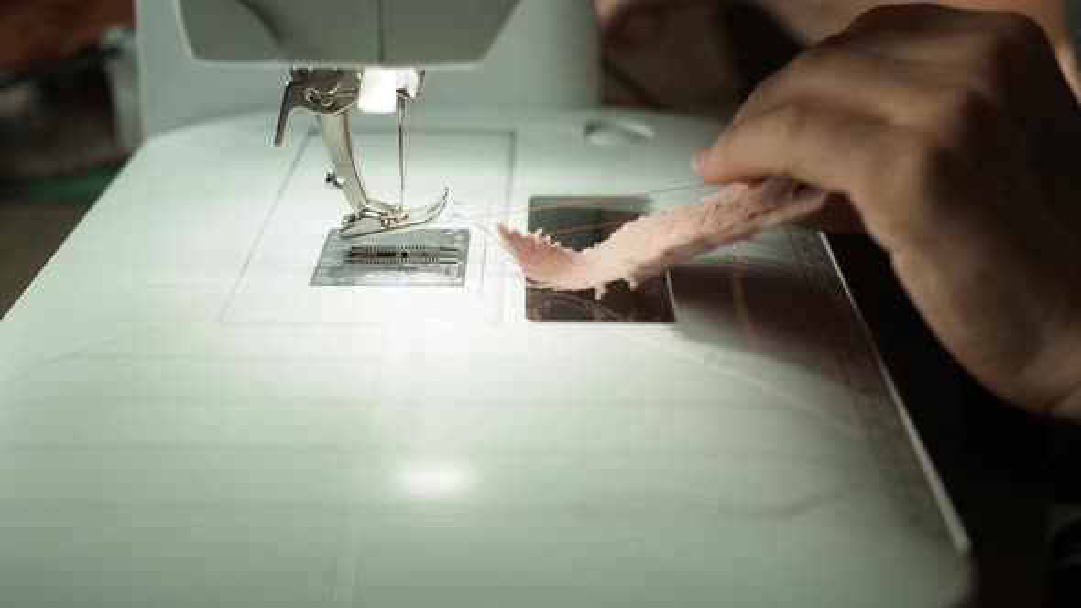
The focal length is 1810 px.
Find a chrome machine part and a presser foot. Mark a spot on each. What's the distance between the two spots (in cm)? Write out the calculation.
Chrome machine part: at (339, 145), depth: about 56.7 cm
Presser foot: at (389, 218), depth: about 58.3 cm
Gap in the image plane: about 2.6 cm
Depth gap = 58.3 - 56.7 = 1.6 cm
Distance = sqrt(gap in the image plane^2 + depth gap^2) = sqrt(2.6^2 + 1.6^2) = 3.1 cm
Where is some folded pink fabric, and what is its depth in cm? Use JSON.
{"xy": [660, 237], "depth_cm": 55.3}
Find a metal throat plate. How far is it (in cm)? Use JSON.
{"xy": [394, 259], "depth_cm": 57.3}
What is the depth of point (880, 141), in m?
0.493
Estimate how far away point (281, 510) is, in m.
0.467
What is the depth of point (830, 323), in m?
0.545
